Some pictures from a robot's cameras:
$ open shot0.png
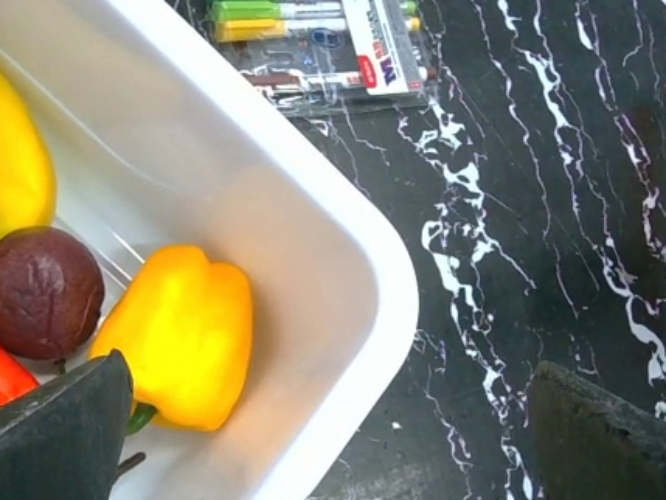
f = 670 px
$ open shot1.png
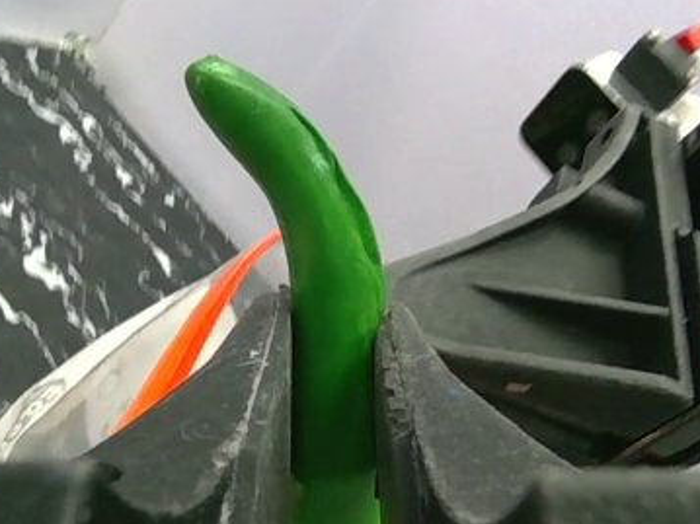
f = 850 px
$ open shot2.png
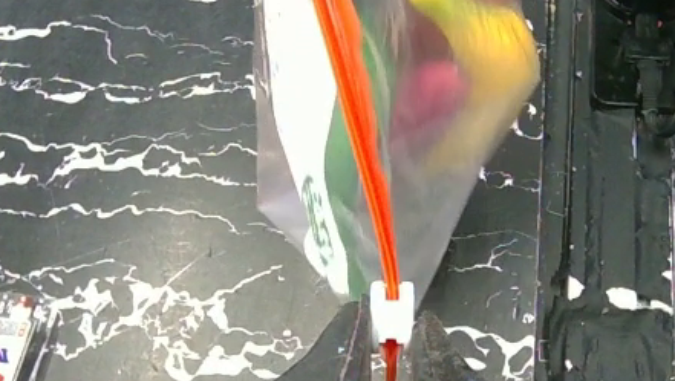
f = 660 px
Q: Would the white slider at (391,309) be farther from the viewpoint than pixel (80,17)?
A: No.
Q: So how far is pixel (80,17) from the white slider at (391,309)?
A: 47.8 cm.
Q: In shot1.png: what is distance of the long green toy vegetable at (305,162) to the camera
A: 12.0 cm.
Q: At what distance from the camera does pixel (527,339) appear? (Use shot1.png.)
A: 19.5 cm.
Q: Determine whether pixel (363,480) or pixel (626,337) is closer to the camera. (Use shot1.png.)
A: Pixel (363,480).
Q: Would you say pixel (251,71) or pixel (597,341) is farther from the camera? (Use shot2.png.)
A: Pixel (251,71).
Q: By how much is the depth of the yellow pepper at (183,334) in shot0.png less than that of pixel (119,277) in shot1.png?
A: 35.1 cm.
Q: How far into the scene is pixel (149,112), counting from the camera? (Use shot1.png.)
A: 89.9 cm.
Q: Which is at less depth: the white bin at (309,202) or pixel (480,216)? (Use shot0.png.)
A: The white bin at (309,202).
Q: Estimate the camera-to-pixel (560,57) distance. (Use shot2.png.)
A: 45.0 cm.
